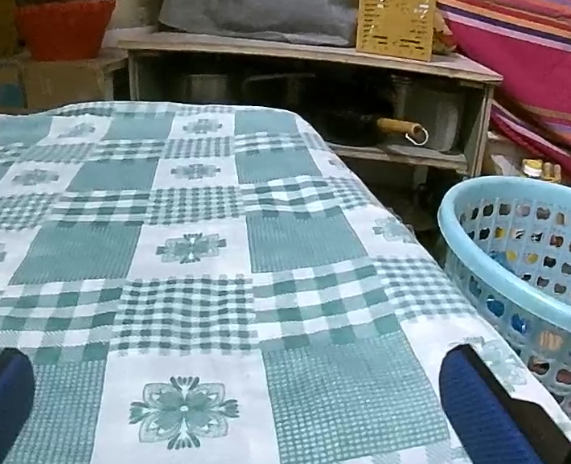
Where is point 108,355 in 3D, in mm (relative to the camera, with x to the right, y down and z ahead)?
(-88, 64, 234)

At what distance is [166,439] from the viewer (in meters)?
0.20

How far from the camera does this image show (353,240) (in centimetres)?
35.8

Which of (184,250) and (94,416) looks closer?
(94,416)

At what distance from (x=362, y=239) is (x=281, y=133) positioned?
26.4cm

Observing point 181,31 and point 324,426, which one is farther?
point 181,31

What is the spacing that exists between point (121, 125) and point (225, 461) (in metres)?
0.50

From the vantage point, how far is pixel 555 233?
457 mm

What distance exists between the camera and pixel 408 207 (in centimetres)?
118.8

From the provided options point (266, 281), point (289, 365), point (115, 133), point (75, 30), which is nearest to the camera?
point (289, 365)

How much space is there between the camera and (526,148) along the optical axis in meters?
1.30

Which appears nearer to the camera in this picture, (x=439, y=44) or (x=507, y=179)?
(x=507, y=179)

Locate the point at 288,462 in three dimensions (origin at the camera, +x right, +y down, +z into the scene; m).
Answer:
(0.003, 0.097, 0.193)

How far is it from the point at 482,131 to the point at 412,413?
82.9 cm

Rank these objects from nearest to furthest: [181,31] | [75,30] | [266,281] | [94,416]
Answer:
[94,416] < [266,281] < [75,30] < [181,31]

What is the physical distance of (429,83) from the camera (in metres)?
0.98

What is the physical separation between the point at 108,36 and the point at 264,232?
0.92 meters

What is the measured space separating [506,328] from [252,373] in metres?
0.18

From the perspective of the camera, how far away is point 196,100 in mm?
1060

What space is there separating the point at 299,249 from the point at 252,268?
0.04 metres

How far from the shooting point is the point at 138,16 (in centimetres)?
110.1

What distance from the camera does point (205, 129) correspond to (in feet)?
1.96

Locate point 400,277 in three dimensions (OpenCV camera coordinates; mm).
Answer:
(74, 30, 311)
